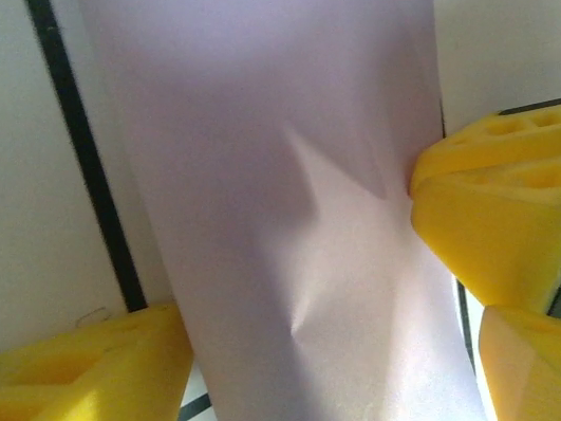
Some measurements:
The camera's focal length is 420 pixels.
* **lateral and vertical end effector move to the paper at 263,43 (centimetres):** 1.7 left, 5.6 up
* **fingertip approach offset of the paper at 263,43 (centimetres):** 3.4
